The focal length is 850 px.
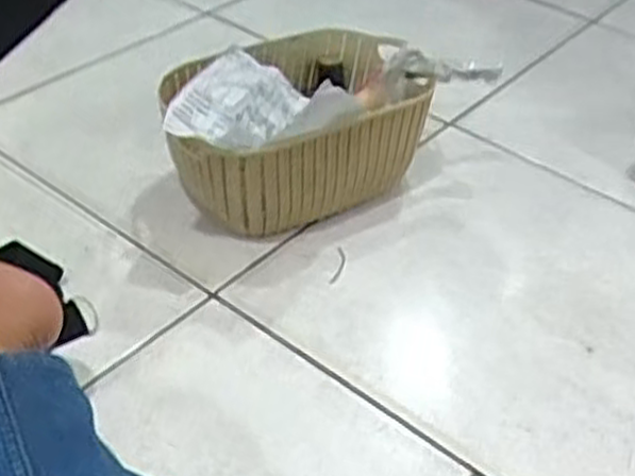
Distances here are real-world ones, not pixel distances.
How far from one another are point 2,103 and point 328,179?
39.0 centimetres

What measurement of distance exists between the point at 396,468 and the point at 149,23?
0.830 meters

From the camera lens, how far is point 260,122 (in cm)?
79.4

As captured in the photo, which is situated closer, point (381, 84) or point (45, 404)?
point (45, 404)

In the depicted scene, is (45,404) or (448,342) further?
(448,342)

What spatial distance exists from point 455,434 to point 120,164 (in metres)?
0.453

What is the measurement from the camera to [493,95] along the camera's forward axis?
988mm

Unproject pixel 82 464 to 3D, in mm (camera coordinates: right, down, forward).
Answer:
(-127, 123, 453)

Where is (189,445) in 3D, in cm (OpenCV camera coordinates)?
(-9.4, 15.4, 62.1)

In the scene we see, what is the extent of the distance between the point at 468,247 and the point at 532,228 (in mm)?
74

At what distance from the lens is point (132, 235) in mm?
801

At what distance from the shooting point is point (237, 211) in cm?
77.8

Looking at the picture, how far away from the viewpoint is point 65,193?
0.840m

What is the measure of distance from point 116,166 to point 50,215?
102 mm

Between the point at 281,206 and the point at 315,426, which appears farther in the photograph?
the point at 281,206

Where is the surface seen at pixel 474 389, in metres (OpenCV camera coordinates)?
(0.127, 0.122, 0.687)

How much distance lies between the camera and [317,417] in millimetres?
661

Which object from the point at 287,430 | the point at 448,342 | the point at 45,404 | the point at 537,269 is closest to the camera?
the point at 45,404

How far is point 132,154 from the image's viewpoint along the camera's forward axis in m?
0.905

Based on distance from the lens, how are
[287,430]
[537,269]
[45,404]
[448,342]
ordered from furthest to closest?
[537,269]
[448,342]
[287,430]
[45,404]

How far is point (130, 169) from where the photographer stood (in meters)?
0.874

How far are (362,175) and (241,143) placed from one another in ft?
0.526

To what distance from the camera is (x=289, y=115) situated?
0.821 meters
